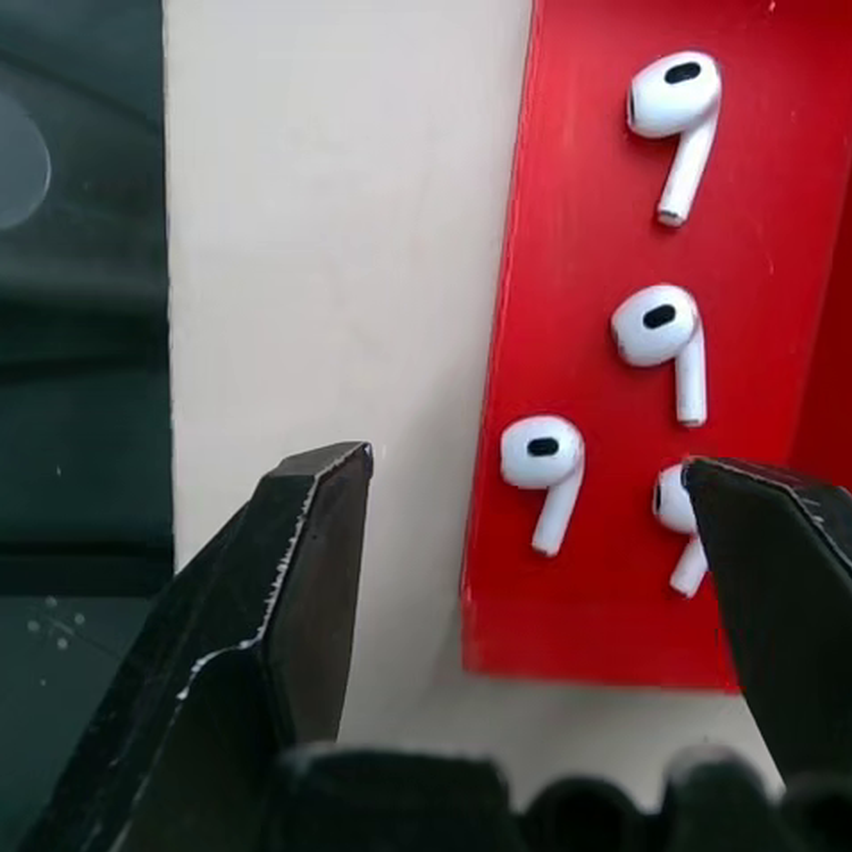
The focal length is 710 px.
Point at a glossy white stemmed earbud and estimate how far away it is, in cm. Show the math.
Position in the image: (674, 97)
Endpoints: (674, 54), (674, 225)
Span in the image = 225 - 54 = 171 px
Real span ~ 3.2 cm
Distance from the camera = focal length * real span / span in the image = 710 * 3.2 / 171 = 13.3 cm
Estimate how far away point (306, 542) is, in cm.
7.0
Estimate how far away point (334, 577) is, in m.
0.080
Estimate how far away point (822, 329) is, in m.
0.151
